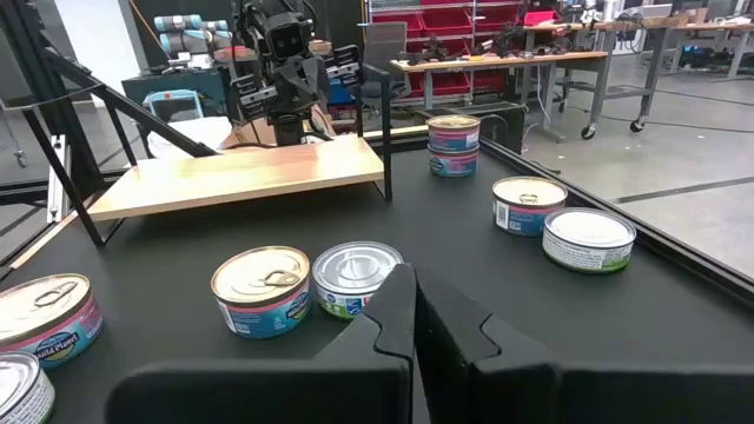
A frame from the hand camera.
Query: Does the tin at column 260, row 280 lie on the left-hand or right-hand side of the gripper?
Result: Left
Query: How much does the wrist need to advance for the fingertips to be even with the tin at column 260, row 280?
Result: Approx. 0.194 m
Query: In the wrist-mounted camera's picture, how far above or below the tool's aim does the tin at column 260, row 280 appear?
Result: Down by 0.115 m
